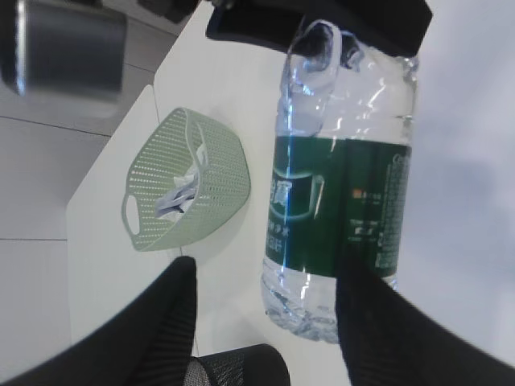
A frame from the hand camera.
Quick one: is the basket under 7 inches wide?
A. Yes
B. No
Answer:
B
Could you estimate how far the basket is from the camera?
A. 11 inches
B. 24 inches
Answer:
B
